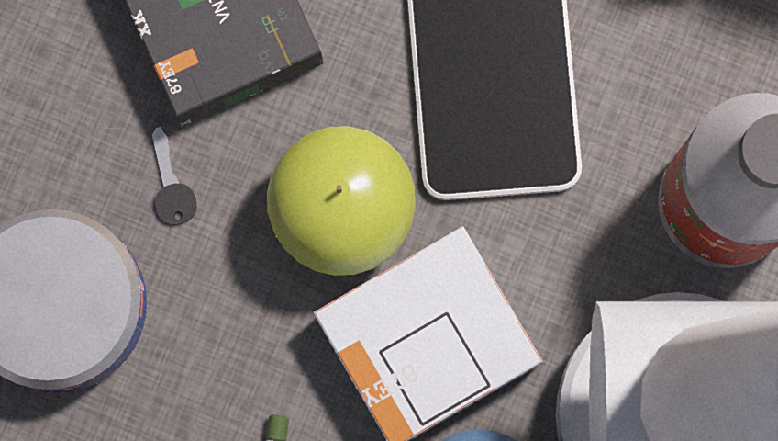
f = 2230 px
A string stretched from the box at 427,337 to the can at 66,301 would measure 0.170 meters.
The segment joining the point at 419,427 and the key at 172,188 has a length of 0.169 meters.
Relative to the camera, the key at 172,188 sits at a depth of 1.082 meters.
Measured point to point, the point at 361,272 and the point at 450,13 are 0.138 meters apart.
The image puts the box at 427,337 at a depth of 1.045 meters.
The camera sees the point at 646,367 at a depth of 0.912 meters.
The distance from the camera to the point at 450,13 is 1.088 meters.
